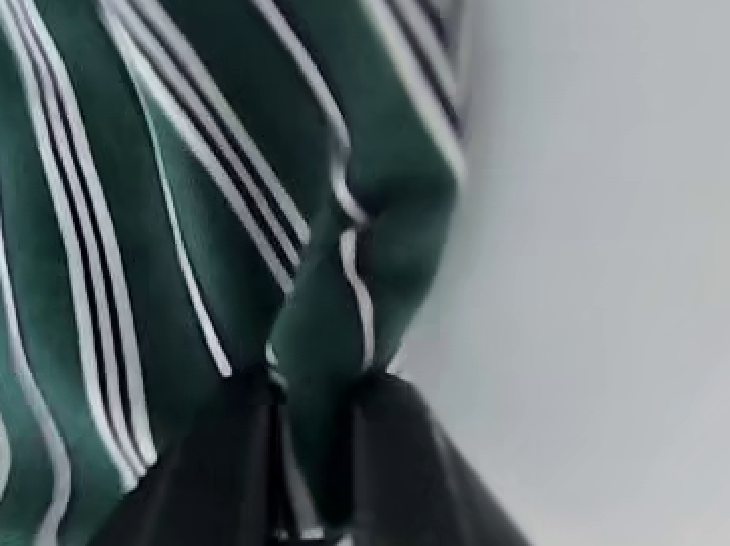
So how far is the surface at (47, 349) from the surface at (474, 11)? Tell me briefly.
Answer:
About 0.093 metres.
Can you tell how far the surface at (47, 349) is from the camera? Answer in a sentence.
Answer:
The depth is 0.109 metres.
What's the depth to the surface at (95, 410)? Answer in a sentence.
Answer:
The surface at (95, 410) sits about 0.106 metres away.
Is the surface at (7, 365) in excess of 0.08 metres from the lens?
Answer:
Yep.
